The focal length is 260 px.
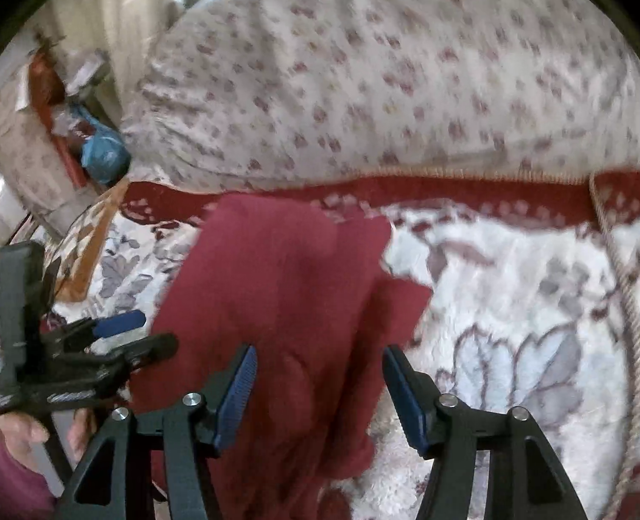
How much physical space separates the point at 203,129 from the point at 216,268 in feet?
1.60

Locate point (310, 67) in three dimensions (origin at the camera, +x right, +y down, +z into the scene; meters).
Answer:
(-0.016, -0.341, 0.367)

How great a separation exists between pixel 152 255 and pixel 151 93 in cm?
51.6

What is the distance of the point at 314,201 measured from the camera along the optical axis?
1.285ft

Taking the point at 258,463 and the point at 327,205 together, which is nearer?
the point at 258,463

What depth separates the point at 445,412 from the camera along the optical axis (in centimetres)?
6.4

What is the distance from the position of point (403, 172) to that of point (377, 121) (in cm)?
9.1

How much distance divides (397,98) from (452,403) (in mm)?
407

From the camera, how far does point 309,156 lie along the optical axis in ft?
1.42

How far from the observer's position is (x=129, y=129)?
2.100 ft

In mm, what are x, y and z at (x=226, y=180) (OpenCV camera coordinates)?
(-207, -181, 536)

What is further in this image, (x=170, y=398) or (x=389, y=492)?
(x=170, y=398)

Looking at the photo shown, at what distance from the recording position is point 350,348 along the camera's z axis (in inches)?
5.51

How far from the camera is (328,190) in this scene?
408 mm

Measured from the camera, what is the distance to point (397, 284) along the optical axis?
0.18 meters

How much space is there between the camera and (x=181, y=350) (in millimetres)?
166

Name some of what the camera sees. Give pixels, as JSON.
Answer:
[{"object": "braided cord", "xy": [629, 293]}, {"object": "blue bag", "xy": [105, 151]}]
